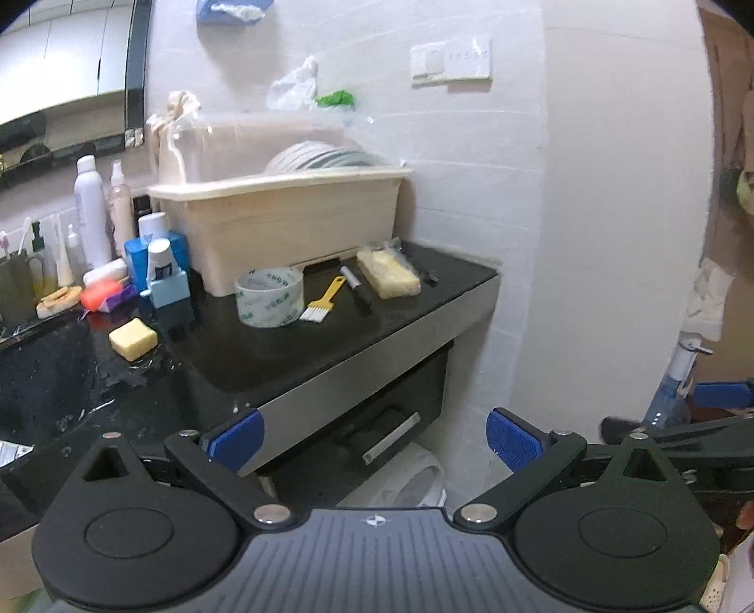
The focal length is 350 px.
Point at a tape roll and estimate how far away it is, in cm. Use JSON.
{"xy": [269, 296], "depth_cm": 36.9}
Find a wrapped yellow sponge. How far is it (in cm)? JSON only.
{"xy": [387, 274], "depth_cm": 47.0}
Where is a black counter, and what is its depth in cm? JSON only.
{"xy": [263, 349], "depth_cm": 34.7}
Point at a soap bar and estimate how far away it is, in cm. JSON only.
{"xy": [133, 338], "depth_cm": 31.6}
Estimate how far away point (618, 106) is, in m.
0.344
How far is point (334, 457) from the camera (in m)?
0.507
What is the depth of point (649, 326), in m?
0.432
